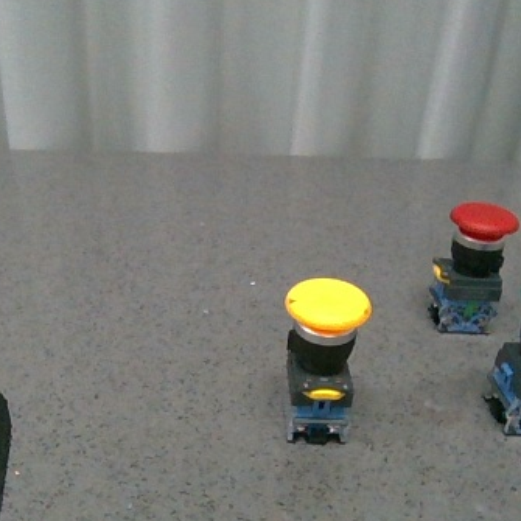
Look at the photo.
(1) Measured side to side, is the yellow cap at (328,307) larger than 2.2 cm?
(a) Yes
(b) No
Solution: a
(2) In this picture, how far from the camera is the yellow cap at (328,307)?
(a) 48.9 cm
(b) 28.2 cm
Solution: b
